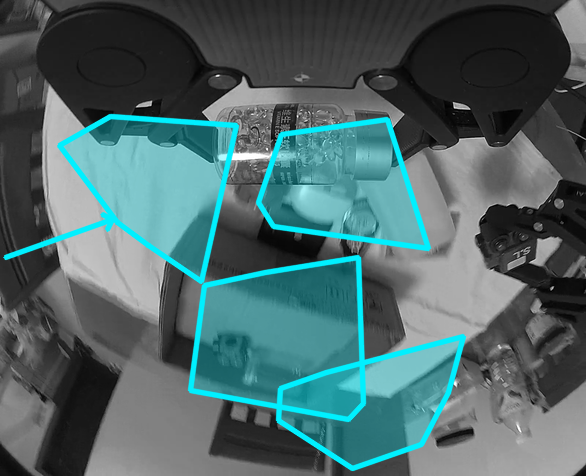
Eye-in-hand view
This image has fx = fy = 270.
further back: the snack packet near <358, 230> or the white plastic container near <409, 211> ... snack packet
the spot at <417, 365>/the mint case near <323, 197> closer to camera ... mint case near <323, 197>
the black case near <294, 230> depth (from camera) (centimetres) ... 27.8
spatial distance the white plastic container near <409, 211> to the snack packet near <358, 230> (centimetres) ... 6.6
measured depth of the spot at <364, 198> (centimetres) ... 26.5
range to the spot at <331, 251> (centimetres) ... 29.8
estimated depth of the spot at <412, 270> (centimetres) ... 30.8
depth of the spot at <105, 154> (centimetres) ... 24.5
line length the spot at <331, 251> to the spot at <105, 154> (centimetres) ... 28.4
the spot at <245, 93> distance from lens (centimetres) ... 21.6
